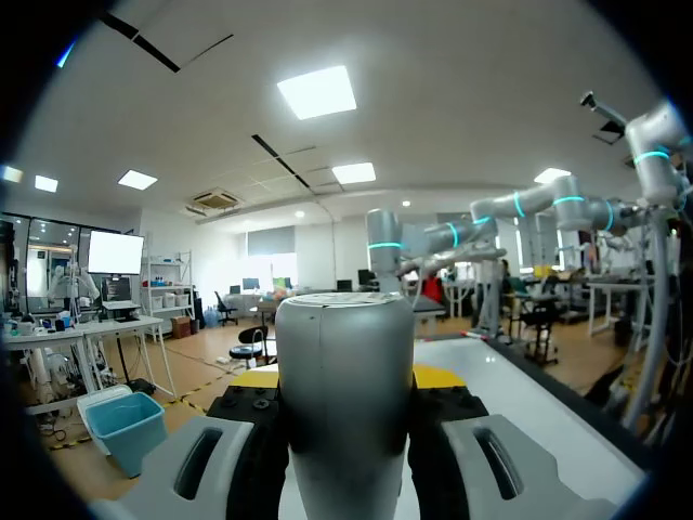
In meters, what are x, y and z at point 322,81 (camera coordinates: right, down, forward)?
(-0.241, -1.513, 1.401)

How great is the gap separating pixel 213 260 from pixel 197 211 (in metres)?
1.426

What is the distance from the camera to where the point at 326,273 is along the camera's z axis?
5.156m

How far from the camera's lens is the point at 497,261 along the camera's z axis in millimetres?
2077

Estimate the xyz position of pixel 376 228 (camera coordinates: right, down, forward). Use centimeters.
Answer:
(7.1, -11.7, 66.2)

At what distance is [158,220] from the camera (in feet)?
11.286

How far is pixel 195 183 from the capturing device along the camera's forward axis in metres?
2.839

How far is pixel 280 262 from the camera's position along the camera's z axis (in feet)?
17.388

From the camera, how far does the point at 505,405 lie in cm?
30.0

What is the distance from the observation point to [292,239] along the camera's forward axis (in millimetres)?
5297

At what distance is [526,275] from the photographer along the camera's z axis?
4.064 meters

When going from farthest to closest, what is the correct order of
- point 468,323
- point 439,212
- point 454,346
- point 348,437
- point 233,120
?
point 439,212, point 468,323, point 233,120, point 454,346, point 348,437

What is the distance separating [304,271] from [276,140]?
3336 millimetres

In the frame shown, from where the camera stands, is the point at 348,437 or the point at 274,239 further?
the point at 274,239

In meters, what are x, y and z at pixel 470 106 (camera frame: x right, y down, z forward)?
(1.220, -1.660, 1.692)

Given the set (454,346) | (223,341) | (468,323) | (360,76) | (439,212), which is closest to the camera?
(454,346)

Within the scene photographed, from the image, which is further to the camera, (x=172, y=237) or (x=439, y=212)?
(x=439, y=212)

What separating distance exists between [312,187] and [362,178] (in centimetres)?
92.7

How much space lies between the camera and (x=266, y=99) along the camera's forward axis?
5.123 feet

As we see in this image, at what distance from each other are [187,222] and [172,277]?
1319 mm

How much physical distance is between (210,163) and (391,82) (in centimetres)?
242.3

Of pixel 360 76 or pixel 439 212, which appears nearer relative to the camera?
pixel 360 76

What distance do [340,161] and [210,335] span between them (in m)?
3.855
